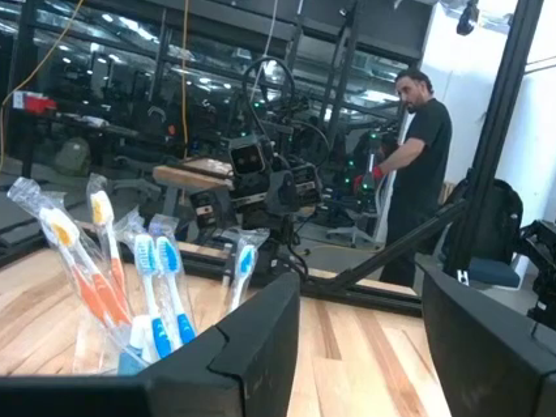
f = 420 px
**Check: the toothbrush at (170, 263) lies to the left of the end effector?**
Yes.

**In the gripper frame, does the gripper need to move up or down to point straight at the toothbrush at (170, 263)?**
Down.

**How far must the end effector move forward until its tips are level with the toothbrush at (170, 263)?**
Around 19.9 centimeters.

